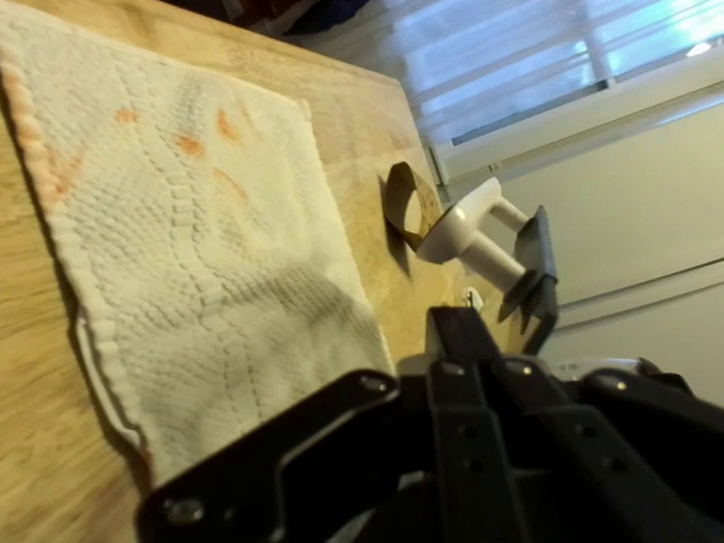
Looking at the surface at (405, 323) and the surface at (618, 449), the camera sits closer to the surface at (618, 449).
The surface at (632, 324) has a depth from the camera of 1528 millimeters.
The estimated depth of the surface at (65, 358) from the camera is 177 millimeters.
The distance from the camera to the surface at (251, 308) minus the distance to the surface at (119, 228) comes out to 68 millimeters.
The straight-line distance between the surface at (618, 449) and the surface at (405, 323) is 422 millimeters.
From the lens, the surface at (258, 158) is about 334 millimeters away.
The real-world distance between the surface at (632, 324) and the surface at (65, 358) is approximately 1584 millimeters.
